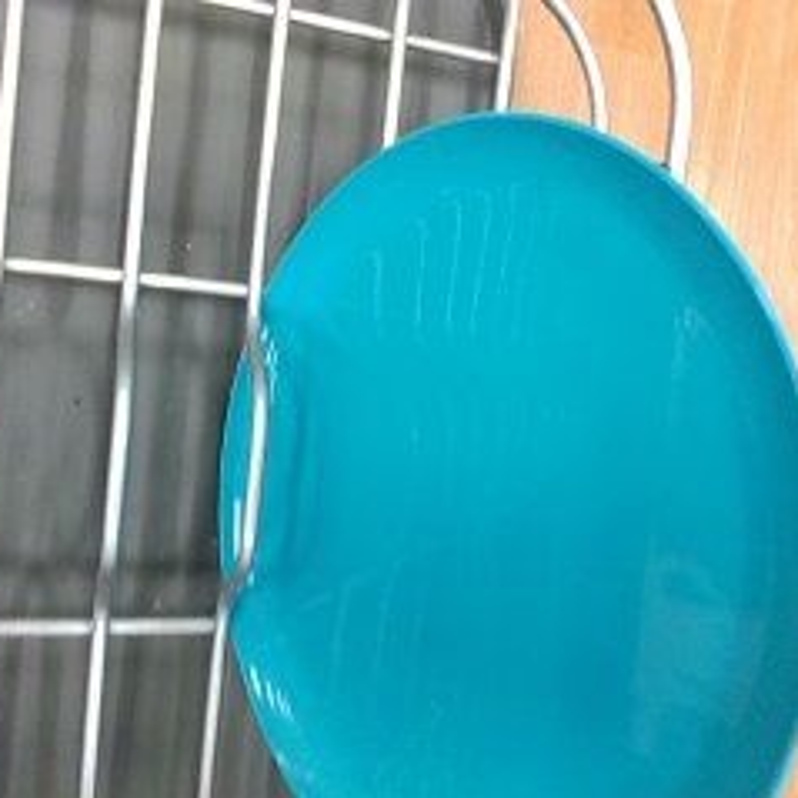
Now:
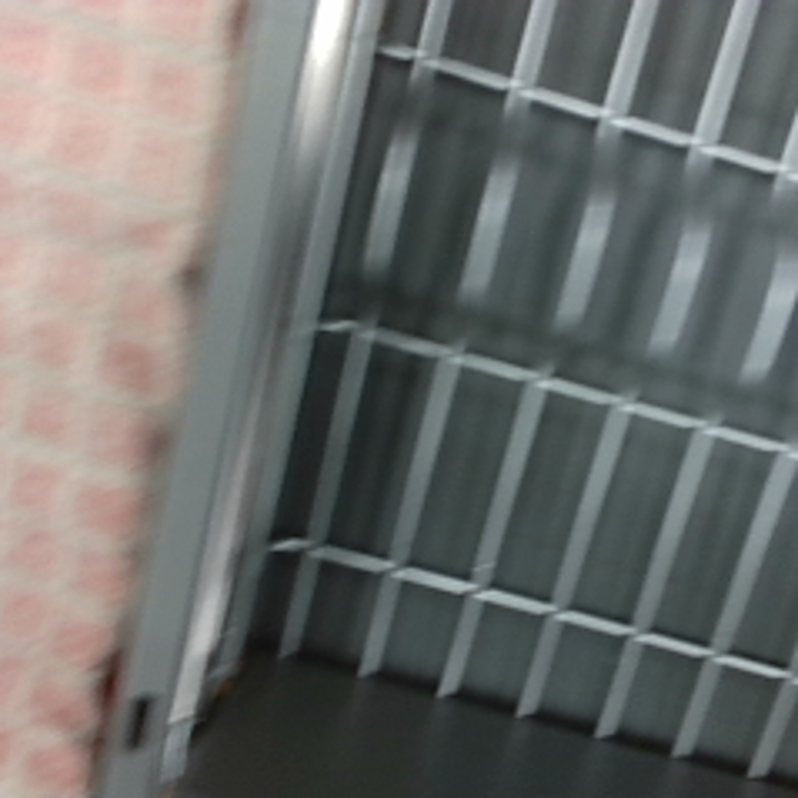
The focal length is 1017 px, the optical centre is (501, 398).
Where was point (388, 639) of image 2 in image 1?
out of view
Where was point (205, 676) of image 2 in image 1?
out of view
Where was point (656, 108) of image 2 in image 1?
out of view
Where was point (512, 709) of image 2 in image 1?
out of view
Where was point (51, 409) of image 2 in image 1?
out of view
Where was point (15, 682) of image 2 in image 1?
out of view
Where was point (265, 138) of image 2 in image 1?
out of view
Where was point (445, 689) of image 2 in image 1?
out of view
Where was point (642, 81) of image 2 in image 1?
out of view
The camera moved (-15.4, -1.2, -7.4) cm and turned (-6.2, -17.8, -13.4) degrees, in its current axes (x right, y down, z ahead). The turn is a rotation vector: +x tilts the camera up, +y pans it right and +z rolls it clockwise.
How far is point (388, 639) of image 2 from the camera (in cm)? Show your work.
In image 1: out of view, so can't triangulate
Depth by eye ≈ 38.7 cm
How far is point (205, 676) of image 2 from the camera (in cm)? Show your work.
In image 1: out of view, so can't triangulate
Depth by eye ≈ 30.3 cm
